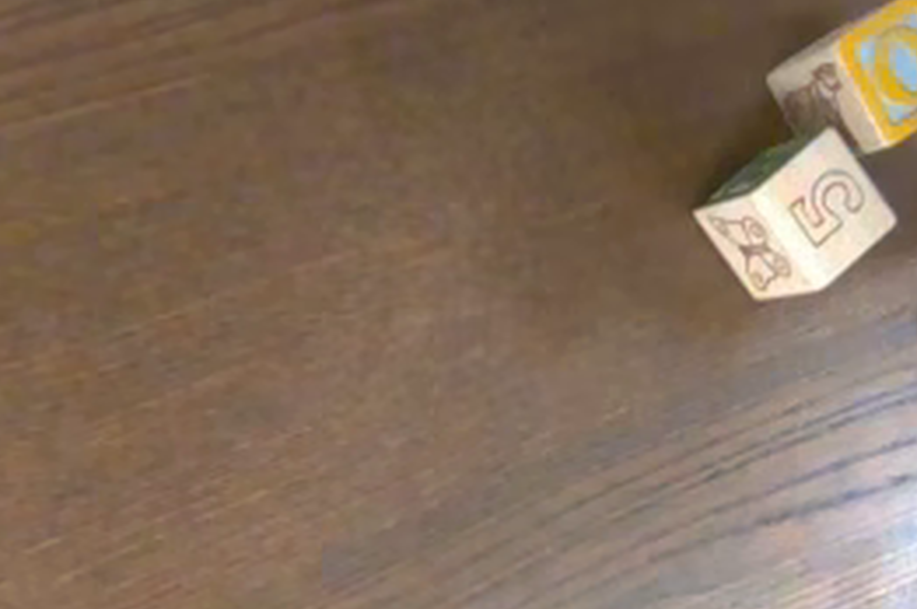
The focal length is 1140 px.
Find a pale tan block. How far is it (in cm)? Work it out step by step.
Location: (799, 215)
Edge pixels: (757, 163), (839, 272)
Apparent size = sqrt((839 - 757)^2 + (272 - 163)^2) = 136 px
True size: about 3.4 cm
Distance = focal length * true size / apparent size = 1140 * 3.4 / 136 = 28.5 cm
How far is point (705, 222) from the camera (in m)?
0.31
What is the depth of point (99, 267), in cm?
27.9
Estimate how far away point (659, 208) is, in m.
0.31
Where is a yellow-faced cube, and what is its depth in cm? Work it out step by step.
Location: (876, 82)
Edge pixels: (841, 32), (901, 135)
Apparent size = sqrt((901 - 841)^2 + (135 - 32)^2) = 119 px
True size: about 3.0 cm
Distance = focal length * true size / apparent size = 1140 * 3.0 / 119 = 28.7 cm
